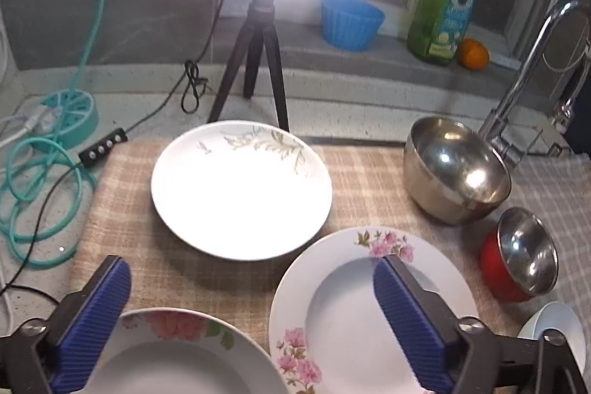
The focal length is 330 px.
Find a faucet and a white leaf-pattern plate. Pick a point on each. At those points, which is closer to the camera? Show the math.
Faucet: pixel (493, 128), depth ≈ 41.7 cm
White leaf-pattern plate: pixel (242, 191), depth ≈ 35.4 cm
Depths: 35.4 < 41.7
Closer: white leaf-pattern plate
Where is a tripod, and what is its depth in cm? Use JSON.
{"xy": [257, 31], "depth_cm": 37.4}
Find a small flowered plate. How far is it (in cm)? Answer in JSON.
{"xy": [344, 365], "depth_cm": 23.1}
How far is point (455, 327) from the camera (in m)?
0.06
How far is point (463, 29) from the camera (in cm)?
46.8
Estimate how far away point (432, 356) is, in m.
0.06
